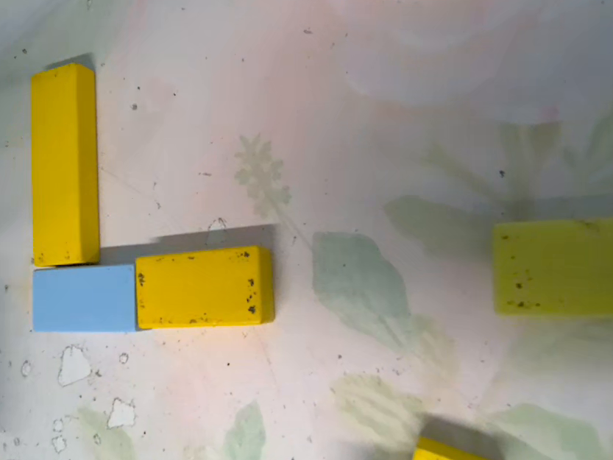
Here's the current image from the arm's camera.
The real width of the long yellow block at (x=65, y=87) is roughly 3.3 cm.
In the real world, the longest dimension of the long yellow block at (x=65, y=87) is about 9.0 cm.
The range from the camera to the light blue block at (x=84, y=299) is 23.0 cm.
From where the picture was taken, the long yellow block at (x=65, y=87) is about 24.1 cm away.
